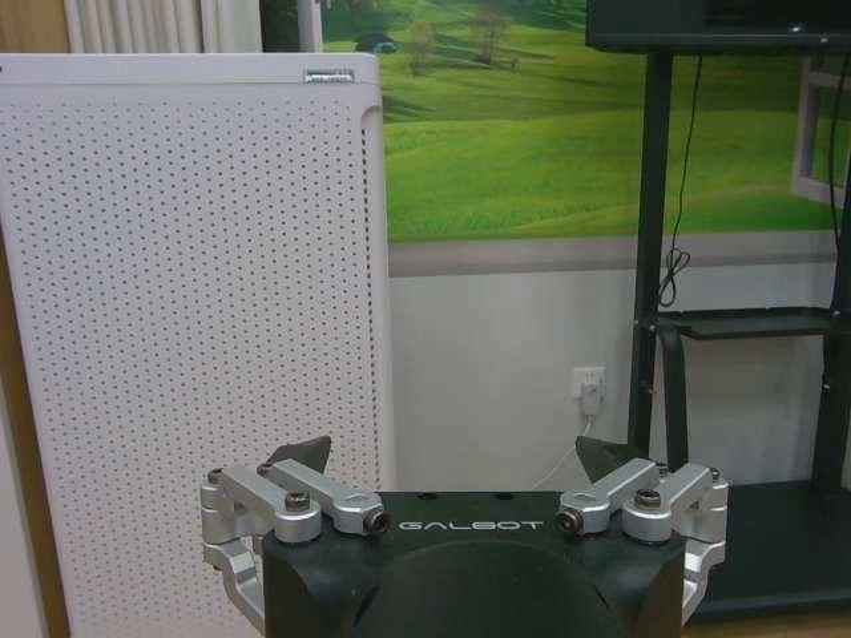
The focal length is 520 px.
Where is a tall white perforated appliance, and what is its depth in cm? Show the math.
Pixel: (186, 332)
Opposite edges: (23, 348), (390, 339)
Size in the image = √((390 − 23)² + (348 − 339)²) = 367 px
Real size ≈ 55.0 cm
Depth = focal length × real size ÷ size in the image = 520 × 55.0 ÷ 367 = 77.9 cm
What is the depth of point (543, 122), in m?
1.267
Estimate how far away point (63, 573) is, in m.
0.850
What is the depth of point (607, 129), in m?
1.278
